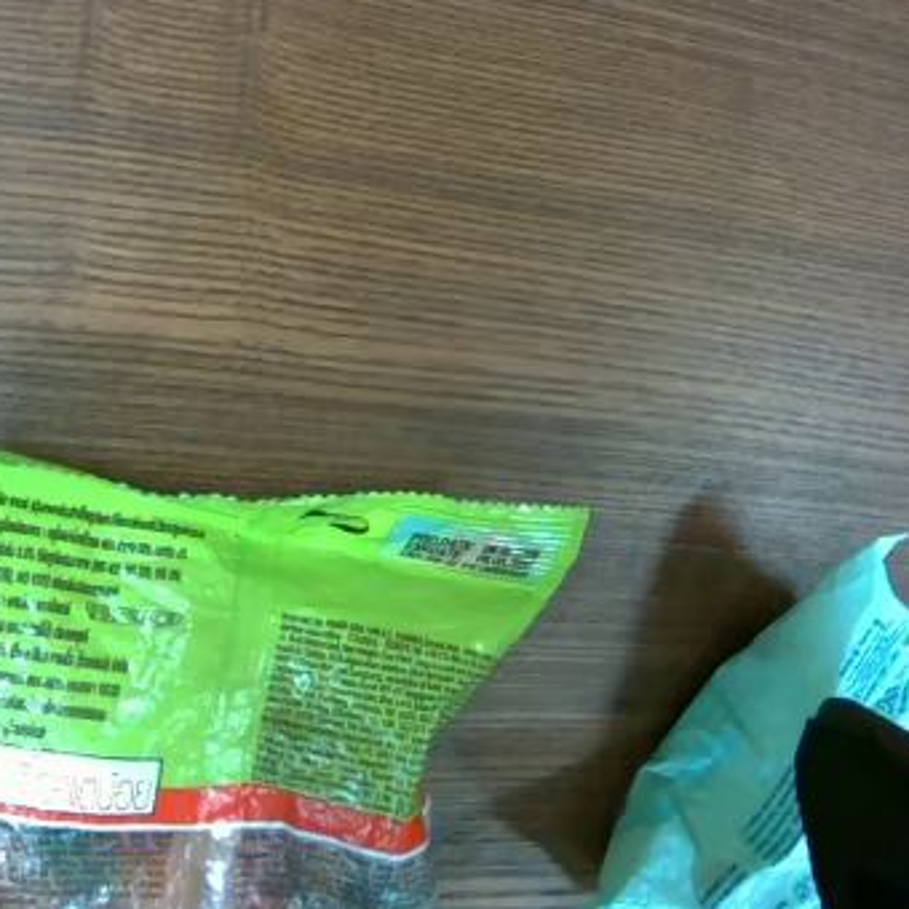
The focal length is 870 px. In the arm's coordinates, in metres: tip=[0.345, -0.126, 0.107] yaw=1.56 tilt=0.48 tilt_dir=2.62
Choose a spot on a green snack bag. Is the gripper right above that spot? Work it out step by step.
Green snack bag: at (204, 659)
Going straight down, the gripper lands at: (260, 585)
Offset right in the picture: about -0.012 m
Offset up in the picture: about -0.015 m
Picture right, in the arm's axes = (cos(yaw), sin(yaw)) = (cos(1.56), sin(1.56)) = (0.011, 1.000)
Picture up, in the arm's axes = (-sin(yaw), cos(yaw)) = (-1.000, 0.011)
Move = offset right * picture right + offset up * picture up = -0.012 * (0.011, 1.000) + (-0.015) * (-1.000, 0.011) = (0.015, -0.012) m
Goal = tip + move = (0.345, -0.126) + (0.015, -0.012) = (0.360, -0.138) m
Length of the move = sqrt(0.015^2 + (-0.012)^2) = 0.019 m
Lined up (within 0.02 m)? 0.019 < 0.02, so yes
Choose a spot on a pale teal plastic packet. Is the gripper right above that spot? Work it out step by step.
Pale teal plastic packet: at (709, 851)
Going straight down, the gripper lands at: (260, 585)
Offset right in the picture: about 0.112 m
Offset up in the picture: about -0.072 m
Picture right, in the arm's axes = (cos(yaw), sin(yaw)) = (cos(1.56), sin(1.56)) = (0.011, 1.000)
Picture up, in the arm's axes = (-sin(yaw), cos(yaw)) = (-1.000, 0.011)
Move = offset right * picture right + offset up * picture up = 0.112 * (0.011, 1.000) + (-0.072) * (-1.000, 0.011) = (0.073, 0.111) m
Goal = tip + move = (0.345, -0.126) + (0.073, 0.111) = (0.418, -0.015) m
Length of the move = sqrt(0.073^2 + 0.111^2) = 0.133 m
Lined up (within 0.02 m)? 0.133 >= 0.02, so no
